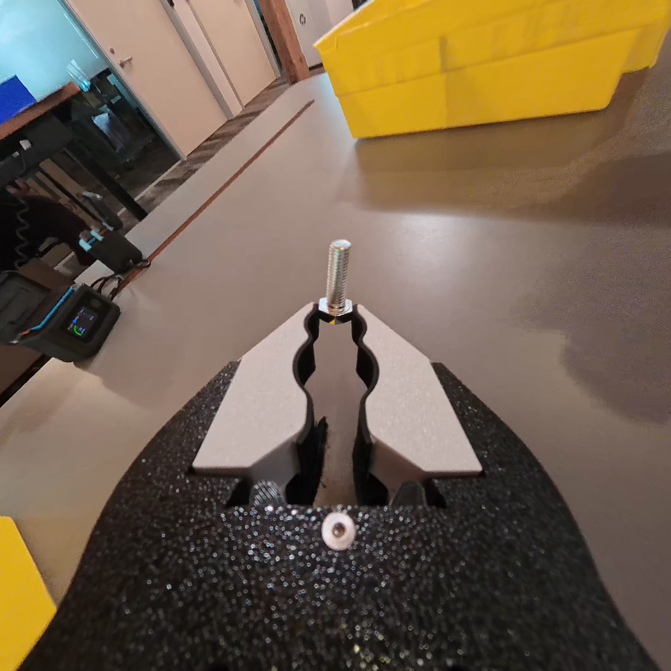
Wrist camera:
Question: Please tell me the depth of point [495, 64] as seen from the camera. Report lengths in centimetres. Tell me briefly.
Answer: The camera is separated from point [495, 64] by 24.6 cm.

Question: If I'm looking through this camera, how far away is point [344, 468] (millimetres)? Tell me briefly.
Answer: The camera is separated from point [344, 468] by 153 mm.

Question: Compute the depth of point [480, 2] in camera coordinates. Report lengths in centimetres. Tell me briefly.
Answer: From the viewpoint of this photo, point [480, 2] is 21.9 cm away.

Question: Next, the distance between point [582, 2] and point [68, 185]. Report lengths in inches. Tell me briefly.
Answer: A string stretched from point [582, 2] to point [68, 185] would measure 161.0 in.

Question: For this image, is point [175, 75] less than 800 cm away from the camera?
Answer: yes

